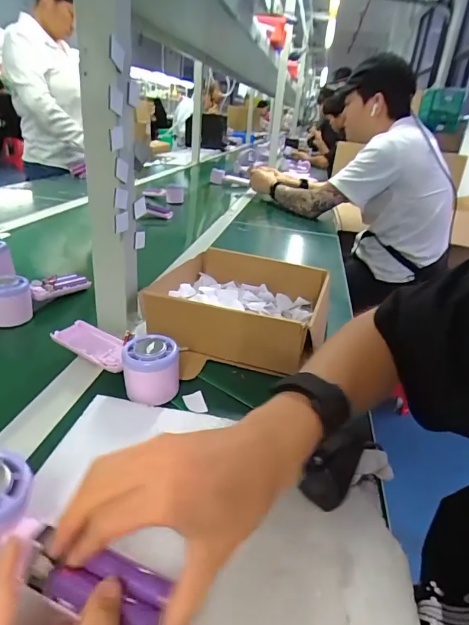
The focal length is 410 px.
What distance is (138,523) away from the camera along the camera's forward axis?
0.22 m

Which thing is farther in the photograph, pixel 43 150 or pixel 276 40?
pixel 276 40

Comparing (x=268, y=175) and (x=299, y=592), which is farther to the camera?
(x=268, y=175)

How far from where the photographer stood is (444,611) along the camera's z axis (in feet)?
1.02

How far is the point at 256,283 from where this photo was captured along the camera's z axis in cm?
65.3

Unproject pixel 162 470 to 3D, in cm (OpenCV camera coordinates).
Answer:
(-4.0, 8.8, 22.6)

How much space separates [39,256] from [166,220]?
0.80 m

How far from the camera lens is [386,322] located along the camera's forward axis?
381mm

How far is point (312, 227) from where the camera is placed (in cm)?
112.8

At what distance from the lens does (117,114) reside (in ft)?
1.34

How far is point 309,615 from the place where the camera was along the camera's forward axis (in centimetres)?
24.8

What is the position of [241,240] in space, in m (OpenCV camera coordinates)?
(0.018, -0.190, 1.078)

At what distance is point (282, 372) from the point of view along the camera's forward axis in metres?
0.47

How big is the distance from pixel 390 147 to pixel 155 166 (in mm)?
1166

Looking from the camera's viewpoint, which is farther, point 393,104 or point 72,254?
point 72,254

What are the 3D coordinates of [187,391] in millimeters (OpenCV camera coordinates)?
(-51, 86, 439)

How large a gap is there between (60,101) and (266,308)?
4.219 ft

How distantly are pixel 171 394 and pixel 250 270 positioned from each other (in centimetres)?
28.1

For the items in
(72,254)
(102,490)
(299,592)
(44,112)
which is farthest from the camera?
(72,254)

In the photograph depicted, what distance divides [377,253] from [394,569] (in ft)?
4.03

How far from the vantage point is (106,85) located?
37.5cm

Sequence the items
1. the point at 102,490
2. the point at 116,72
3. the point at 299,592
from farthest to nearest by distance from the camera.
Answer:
the point at 116,72
the point at 299,592
the point at 102,490

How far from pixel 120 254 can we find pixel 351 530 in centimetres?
38.8
